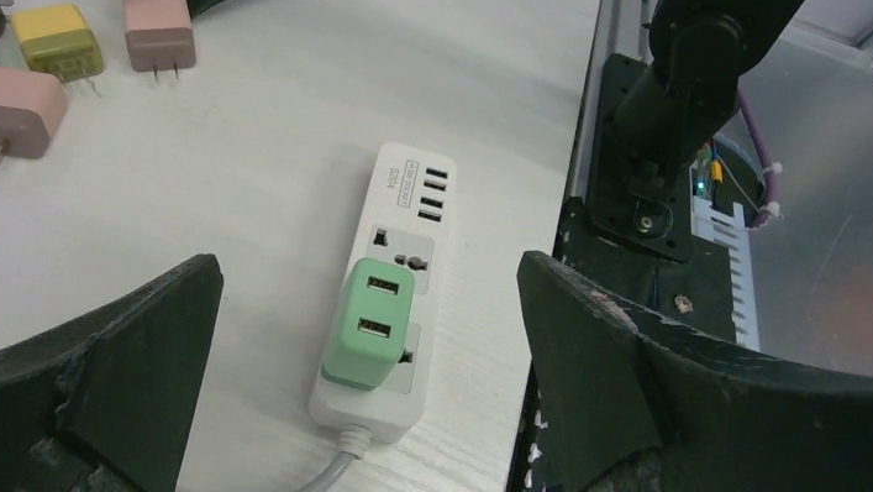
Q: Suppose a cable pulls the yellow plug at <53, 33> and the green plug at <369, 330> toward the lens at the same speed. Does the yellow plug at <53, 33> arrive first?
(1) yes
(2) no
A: (2) no
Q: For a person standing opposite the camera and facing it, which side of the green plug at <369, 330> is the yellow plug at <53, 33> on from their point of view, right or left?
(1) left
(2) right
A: (2) right
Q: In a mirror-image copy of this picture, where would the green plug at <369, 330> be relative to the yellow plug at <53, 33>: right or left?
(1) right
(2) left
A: (2) left
